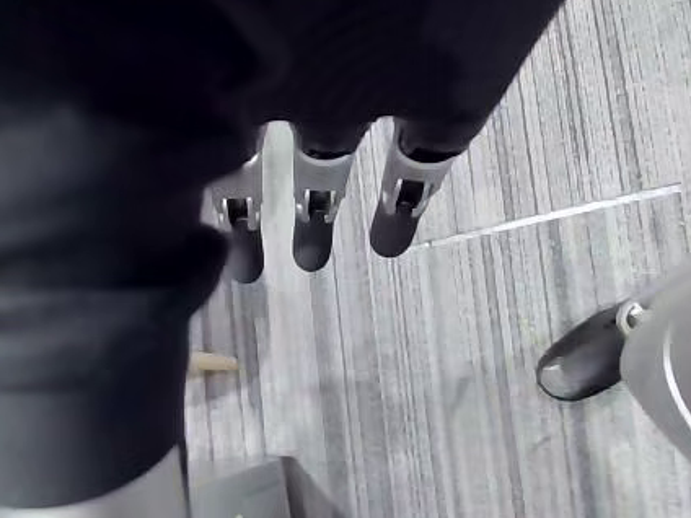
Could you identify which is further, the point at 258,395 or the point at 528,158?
the point at 258,395

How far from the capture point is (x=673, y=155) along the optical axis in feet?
1.787

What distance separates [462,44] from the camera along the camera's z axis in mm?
83

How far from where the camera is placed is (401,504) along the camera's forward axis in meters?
0.605

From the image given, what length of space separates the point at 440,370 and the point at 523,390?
0.093 m

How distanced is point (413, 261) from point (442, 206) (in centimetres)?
7.5

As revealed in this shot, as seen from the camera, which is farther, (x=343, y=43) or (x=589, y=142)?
(x=589, y=142)

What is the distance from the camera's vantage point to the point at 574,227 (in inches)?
22.46

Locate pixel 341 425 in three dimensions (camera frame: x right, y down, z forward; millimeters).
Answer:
(-5, 228, 648)

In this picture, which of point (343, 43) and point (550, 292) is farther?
point (550, 292)

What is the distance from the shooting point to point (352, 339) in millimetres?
656

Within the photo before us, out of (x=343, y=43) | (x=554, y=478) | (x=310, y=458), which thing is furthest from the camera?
(x=310, y=458)

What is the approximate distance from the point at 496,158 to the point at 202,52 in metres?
0.597

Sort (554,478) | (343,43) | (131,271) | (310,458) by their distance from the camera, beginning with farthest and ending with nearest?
(310,458) > (554,478) > (343,43) > (131,271)

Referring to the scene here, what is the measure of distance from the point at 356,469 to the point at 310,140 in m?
0.588

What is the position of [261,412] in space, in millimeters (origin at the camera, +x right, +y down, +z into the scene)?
(-124, 230, 700)

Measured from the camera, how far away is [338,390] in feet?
2.148

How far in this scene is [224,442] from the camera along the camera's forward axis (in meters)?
0.721

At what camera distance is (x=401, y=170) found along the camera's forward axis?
14.7 centimetres

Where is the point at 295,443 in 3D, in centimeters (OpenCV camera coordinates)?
(-7.0, 26.4, 67.1)

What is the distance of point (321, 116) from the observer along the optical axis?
0.298 feet

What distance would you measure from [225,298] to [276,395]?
0.170m

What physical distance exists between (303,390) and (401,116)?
0.615 metres
